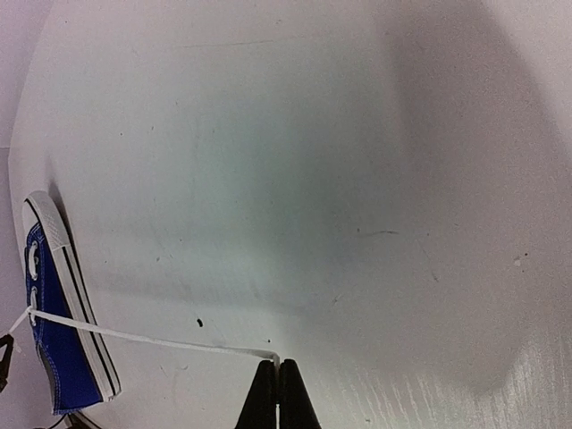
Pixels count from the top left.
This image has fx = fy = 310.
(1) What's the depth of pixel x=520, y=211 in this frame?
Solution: Pixel x=520, y=211 sits about 7.1 cm away.
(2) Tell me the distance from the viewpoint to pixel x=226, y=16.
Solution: About 12.4 cm.
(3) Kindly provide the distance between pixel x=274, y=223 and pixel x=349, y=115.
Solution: 5.1 cm or so.
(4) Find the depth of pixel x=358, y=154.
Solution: 9.9 cm, roughly.
